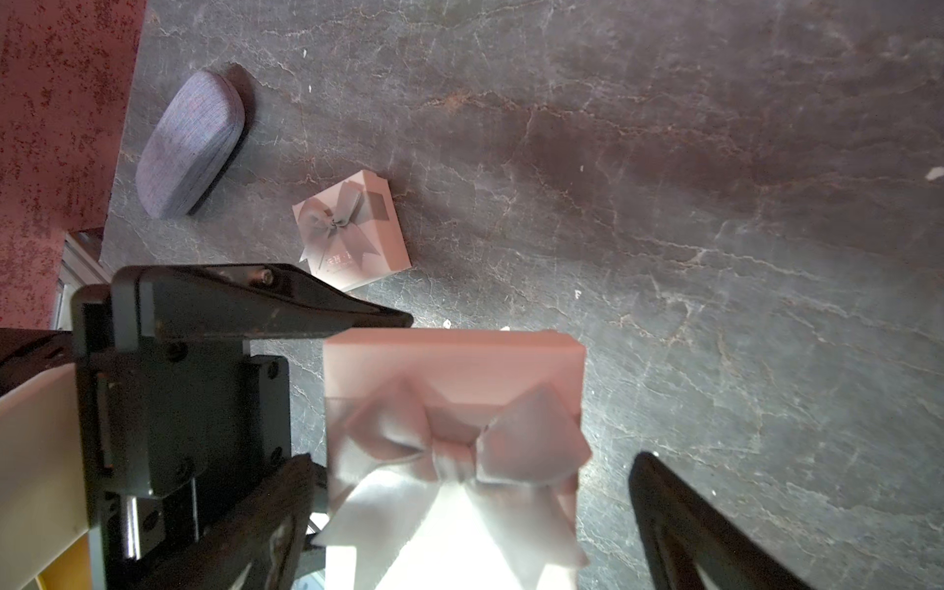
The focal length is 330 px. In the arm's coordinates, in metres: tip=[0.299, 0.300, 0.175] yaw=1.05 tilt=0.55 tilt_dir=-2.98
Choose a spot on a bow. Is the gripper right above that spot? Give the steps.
Bow: pixel (529, 449)
Going straight down, the gripper lands at: (468, 477)
Gap right in the picture ≈ 0.018 m
Gap up in the picture ≈ 0.014 m
Picture right, in the arm's axes = (cos(yaw), sin(yaw)) = (cos(1.05), sin(1.05)) = (0.498, 0.867)
Picture up, in the arm's axes = (-sin(yaw), cos(yaw)) = (-0.867, 0.498)
Move = gap right * picture right + gap up * picture up = 0.018 * (0.498, 0.867) + 0.014 * (-0.867, 0.498) = (-0.003, 0.023) m
New position = tip + move = (0.299, 0.300) + (-0.003, 0.023) = (0.296, 0.323) m
Length of the move = sqrt((-0.003)^2 + 0.023^2) = 0.023 m
Lined up (within 0.02 m)? 0.023 >= 0.02, so no
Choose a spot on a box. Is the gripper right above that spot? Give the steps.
Box: pixel (349, 226)
Going straight down, the gripper lands at: (468, 477)
Gap right in the picture ≈ -0.141 m
Gap up in the picture ≈ 0.087 m
Picture right, in the arm's axes = (cos(yaw), sin(yaw)) = (cos(1.05), sin(1.05)) = (0.498, 0.867)
Picture up, in the arm's axes = (-sin(yaw), cos(yaw)) = (-0.867, 0.498)
Move = gap right * picture right + gap up * picture up = -0.141 * (0.498, 0.867) + 0.087 * (-0.867, 0.498) = (-0.146, -0.079) m
New position = tip + move = (0.299, 0.300) + (-0.146, -0.079) = (0.153, 0.221) m
Length of the move = sqrt((-0.146)^2 + (-0.079)^2) = 0.166 m
Lined up (within 0.02 m)? 0.166 >= 0.02, so no
